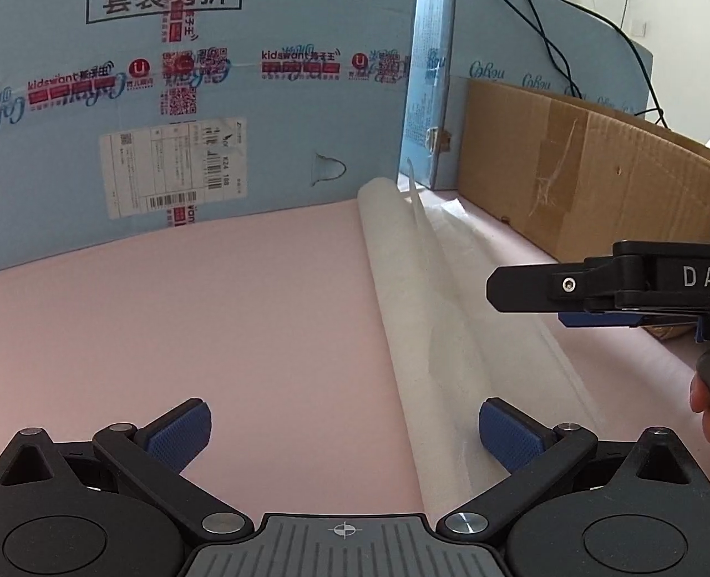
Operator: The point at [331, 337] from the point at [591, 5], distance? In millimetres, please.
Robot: Between the point at [331, 337] and the point at [591, 5], the distance is 2202 millimetres.
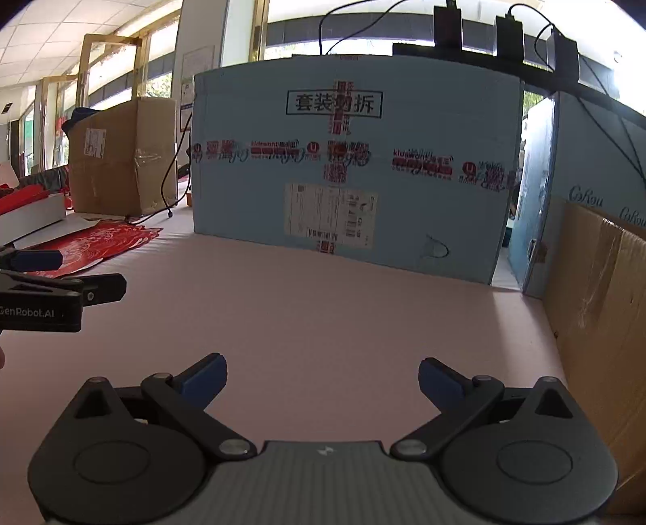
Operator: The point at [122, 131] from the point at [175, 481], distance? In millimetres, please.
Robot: Between the point at [122, 131] and the point at [175, 481], the distance is 737 millimetres.
